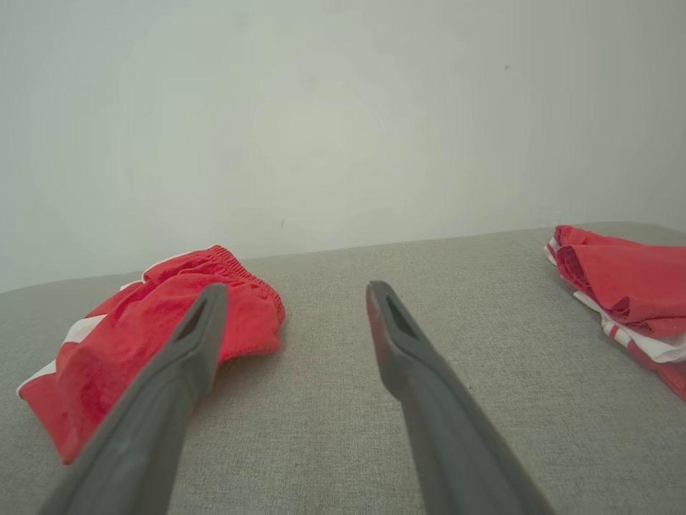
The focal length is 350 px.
Operator: whats closer to the camera point <246, 65> or point <207, 455>
A: point <207, 455>
B: point <246, 65>
Robot: A: point <207, 455>
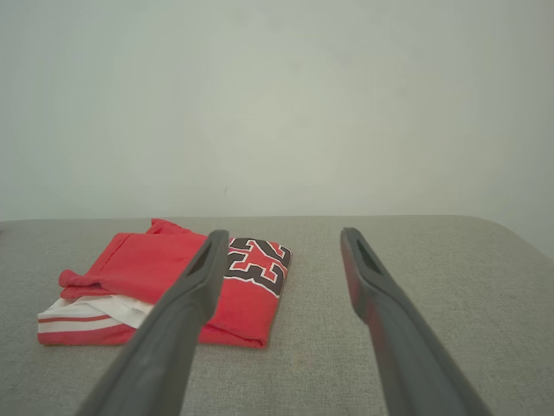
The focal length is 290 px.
Operator: whats closer to the camera point <52, 265> or point <498, 211>
A: point <52, 265>
B: point <498, 211>
Robot: A: point <52, 265>
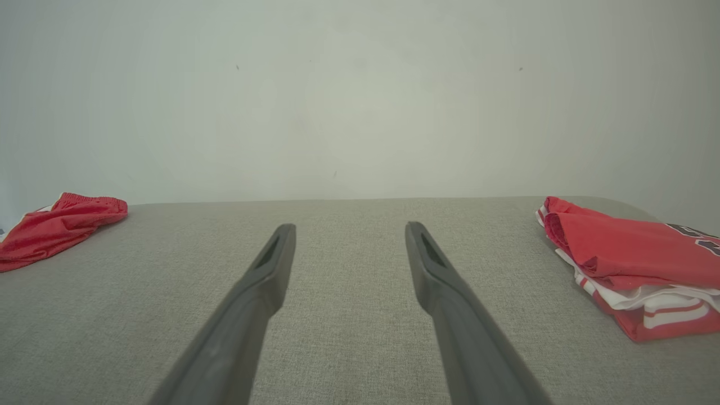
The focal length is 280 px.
Operator: whats closer to the camera point <276, 259> or point <432, 178>
A: point <276, 259>
B: point <432, 178>
Robot: A: point <276, 259>
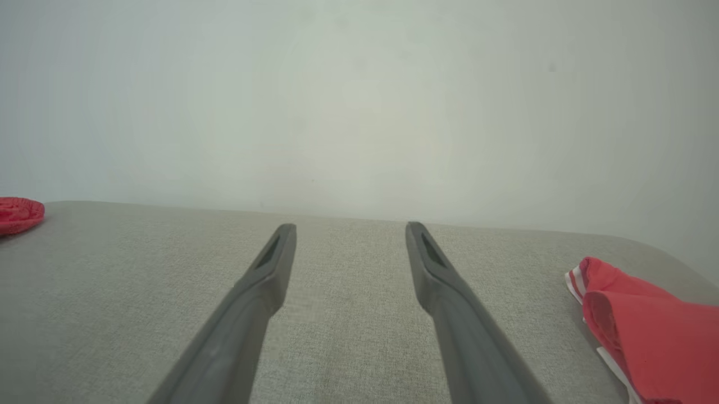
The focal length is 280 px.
Operator: whats closer to the camera point <434, 308> or point <537, 134>
A: point <434, 308>
B: point <537, 134>
Robot: A: point <434, 308>
